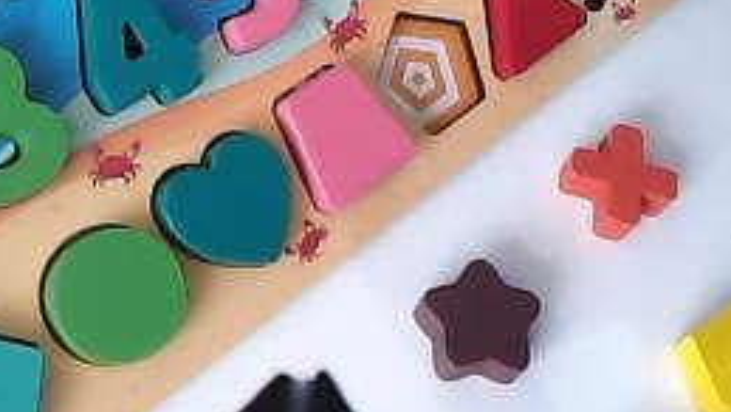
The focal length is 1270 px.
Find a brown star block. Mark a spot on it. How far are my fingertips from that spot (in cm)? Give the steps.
Where the fingertips would meet: at (315, 392), depth ≈ 13.7 cm
Brown star block: at (475, 323), depth ≈ 34.8 cm
Forward = object depth - fingertip depth = 34.8 - 13.7 = 21.1 cm
Right of the fingertips ≈ 3.5 cm
Down from the fingertips ≈ 1.3 cm
Total distance = √(forward² + right² + down²) = √(21.1² + 3.5² + 1.3²) = 21.4 cm
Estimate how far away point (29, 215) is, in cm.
31.1
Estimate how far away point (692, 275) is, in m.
0.386
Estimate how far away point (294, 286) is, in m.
0.341
